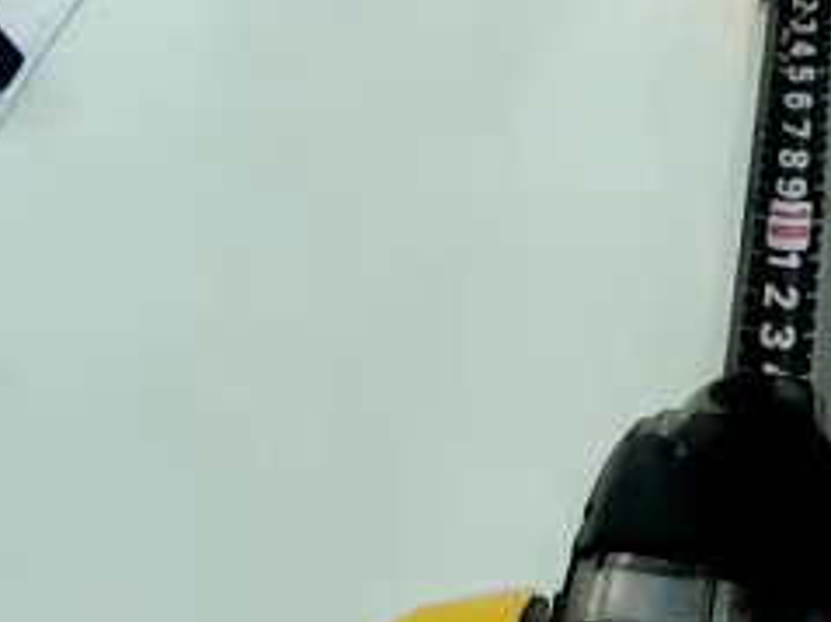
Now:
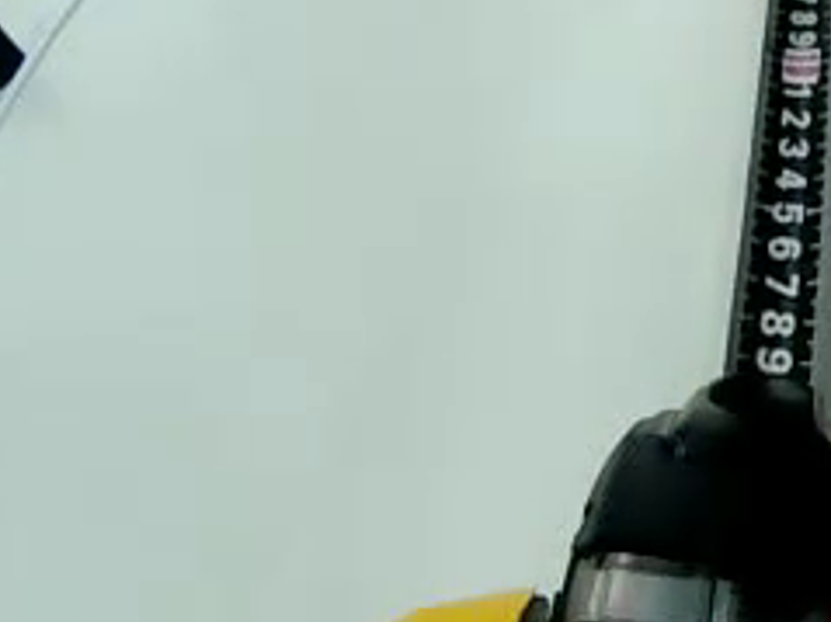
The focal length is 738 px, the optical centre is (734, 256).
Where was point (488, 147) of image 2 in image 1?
[488, 151]
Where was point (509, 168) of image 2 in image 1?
[509, 172]
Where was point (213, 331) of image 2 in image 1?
[215, 335]
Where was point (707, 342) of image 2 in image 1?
[707, 343]
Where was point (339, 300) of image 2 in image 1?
[340, 304]
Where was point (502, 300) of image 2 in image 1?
[503, 303]
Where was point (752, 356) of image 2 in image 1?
[752, 357]
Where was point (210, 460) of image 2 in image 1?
[212, 463]
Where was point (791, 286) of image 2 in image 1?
[790, 288]
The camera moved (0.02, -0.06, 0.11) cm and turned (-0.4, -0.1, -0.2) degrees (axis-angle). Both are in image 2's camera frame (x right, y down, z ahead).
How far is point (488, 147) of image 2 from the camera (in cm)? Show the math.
In image 1: (488, 151)
Lens distortion: too large to triangulate
Depth ≈ 22.4 cm
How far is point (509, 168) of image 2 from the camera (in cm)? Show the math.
In image 1: (509, 172)
Lens distortion: too large to triangulate
Depth ≈ 22.0 cm
